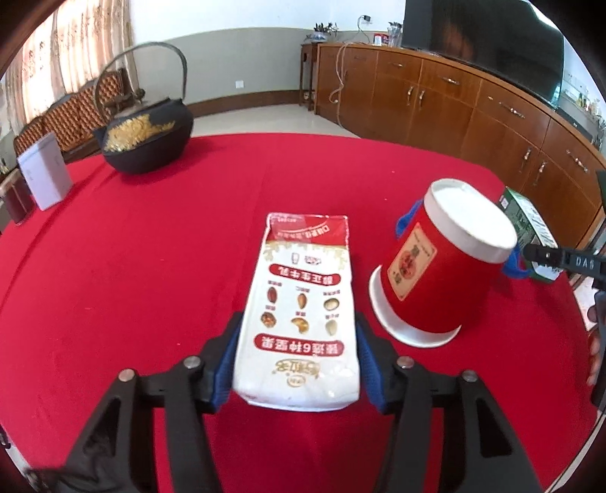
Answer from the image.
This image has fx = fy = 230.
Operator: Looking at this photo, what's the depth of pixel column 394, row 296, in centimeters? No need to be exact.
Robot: Depth: 12 cm.
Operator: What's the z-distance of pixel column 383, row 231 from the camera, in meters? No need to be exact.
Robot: 0.19 m from the camera.
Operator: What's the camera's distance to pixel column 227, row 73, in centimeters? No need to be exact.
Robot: I'd say 171 cm.
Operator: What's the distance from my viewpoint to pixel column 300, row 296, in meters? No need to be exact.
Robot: The camera is 0.11 m from pixel column 300, row 296.
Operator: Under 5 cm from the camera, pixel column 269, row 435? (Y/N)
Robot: N
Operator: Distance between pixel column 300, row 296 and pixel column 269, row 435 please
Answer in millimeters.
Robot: Close to 74 mm.
